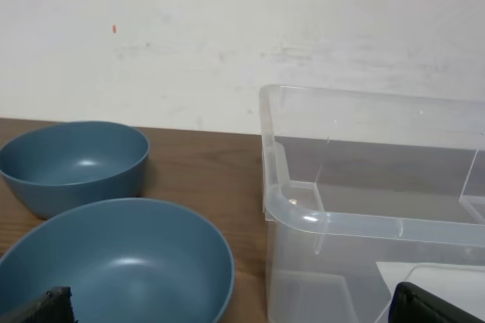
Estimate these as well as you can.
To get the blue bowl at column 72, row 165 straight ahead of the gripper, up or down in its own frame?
down
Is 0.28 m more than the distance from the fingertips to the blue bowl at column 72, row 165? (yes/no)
no
